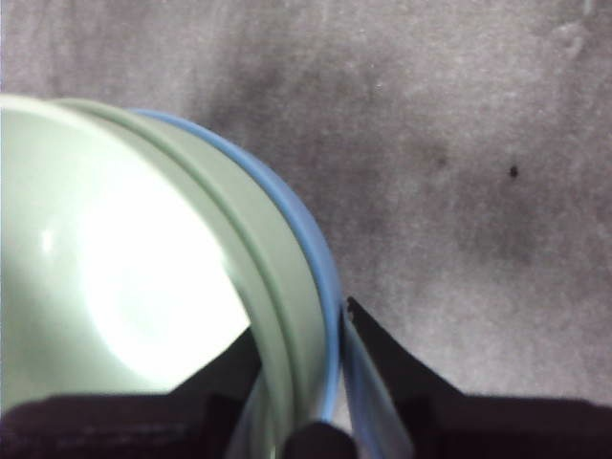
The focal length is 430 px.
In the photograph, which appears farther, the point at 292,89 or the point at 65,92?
the point at 65,92

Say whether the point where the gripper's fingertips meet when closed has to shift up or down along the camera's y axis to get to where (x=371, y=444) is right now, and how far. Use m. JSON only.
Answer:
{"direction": "down", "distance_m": 0.021}

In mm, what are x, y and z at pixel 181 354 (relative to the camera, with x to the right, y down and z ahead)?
(-49, 47, 161)

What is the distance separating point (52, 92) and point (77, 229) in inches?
5.09

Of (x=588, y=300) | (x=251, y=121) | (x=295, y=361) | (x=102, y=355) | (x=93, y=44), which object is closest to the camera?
(x=295, y=361)

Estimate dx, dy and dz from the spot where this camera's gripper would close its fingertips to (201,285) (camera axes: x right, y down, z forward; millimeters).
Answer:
(-41, -9, 31)

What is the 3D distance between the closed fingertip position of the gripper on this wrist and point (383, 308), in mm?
51

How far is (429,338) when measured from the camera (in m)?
0.16

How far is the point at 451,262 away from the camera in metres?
0.16

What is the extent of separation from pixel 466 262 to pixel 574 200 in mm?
39

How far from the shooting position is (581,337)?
0.14 meters

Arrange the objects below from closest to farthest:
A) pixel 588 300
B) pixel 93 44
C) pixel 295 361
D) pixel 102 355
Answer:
pixel 295 361 → pixel 588 300 → pixel 102 355 → pixel 93 44

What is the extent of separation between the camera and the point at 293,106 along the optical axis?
0.18 m

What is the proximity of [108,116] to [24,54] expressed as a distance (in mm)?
199

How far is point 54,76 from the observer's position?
9.39 inches

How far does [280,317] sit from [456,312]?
0.282ft

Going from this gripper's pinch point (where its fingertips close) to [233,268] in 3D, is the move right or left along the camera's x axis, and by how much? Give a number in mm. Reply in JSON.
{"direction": "left", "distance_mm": 17}

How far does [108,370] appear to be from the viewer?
0.16 metres

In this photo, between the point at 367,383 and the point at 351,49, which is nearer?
the point at 367,383

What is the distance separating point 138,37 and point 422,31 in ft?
0.46

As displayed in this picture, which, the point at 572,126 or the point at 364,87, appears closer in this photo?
the point at 572,126

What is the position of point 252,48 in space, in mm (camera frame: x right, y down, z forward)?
(-26, -78, 189)

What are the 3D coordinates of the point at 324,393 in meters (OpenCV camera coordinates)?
(0.003, 0.044, 0.114)

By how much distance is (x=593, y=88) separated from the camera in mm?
137

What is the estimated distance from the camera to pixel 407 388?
8.3 cm

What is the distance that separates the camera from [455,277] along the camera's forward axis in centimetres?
15.6

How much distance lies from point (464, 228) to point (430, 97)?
49mm
